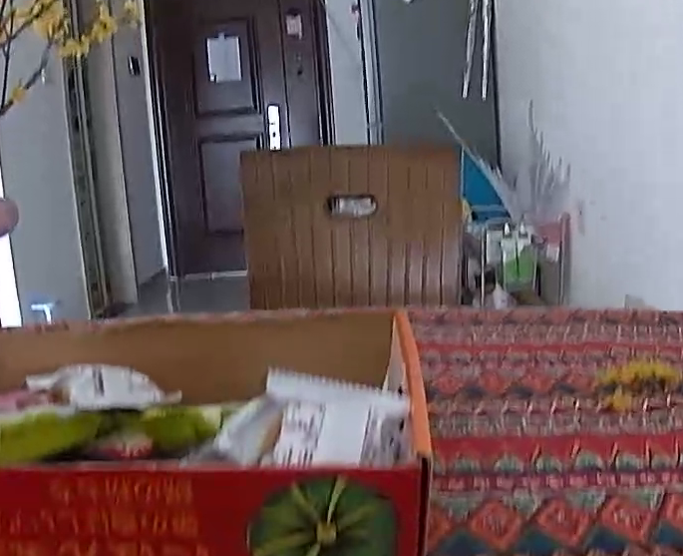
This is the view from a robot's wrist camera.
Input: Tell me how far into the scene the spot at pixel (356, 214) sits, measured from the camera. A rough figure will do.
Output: 1.31 metres.
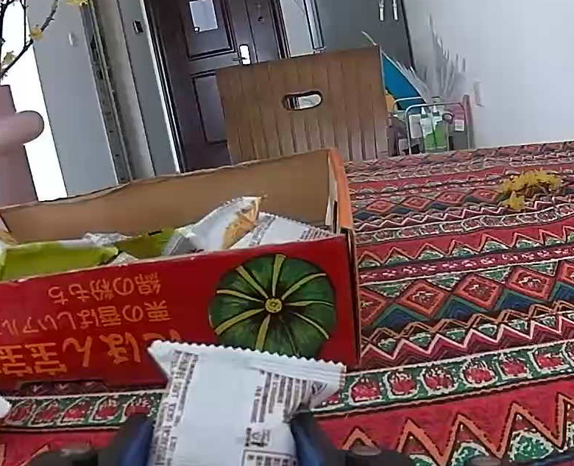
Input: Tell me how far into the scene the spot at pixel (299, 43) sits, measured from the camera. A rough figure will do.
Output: 4.58 metres.
